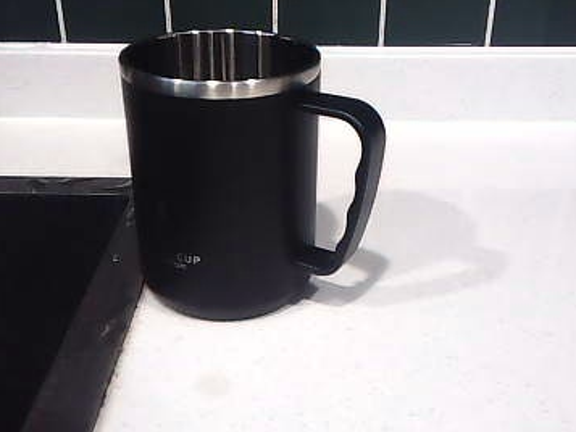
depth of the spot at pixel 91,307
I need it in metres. 0.33 m.
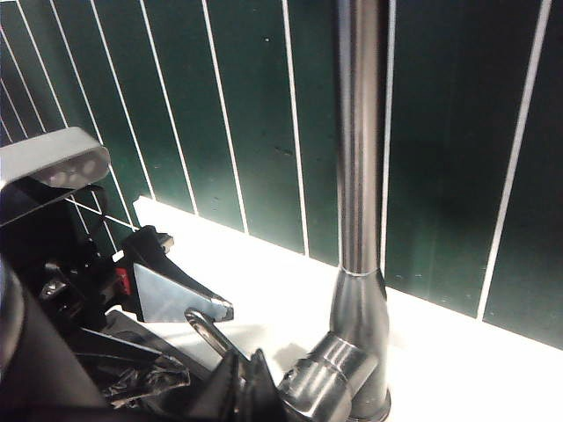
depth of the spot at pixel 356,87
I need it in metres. 0.18 m.
